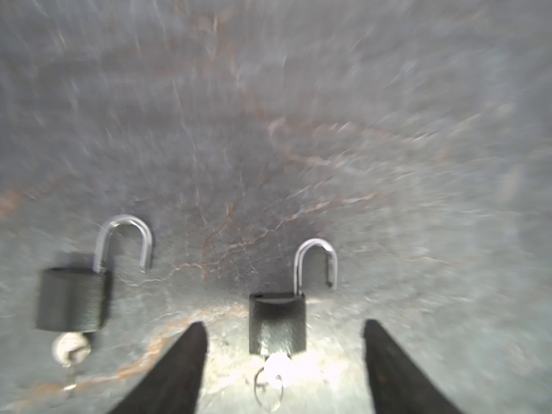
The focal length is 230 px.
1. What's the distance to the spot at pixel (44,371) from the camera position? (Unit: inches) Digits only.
5.3
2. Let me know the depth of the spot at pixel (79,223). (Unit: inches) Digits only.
5.3
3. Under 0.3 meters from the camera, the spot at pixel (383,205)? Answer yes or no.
yes
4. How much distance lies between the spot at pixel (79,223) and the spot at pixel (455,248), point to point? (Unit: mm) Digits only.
228
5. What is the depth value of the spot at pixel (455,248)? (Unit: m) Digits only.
0.146
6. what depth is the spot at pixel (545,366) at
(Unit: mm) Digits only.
148
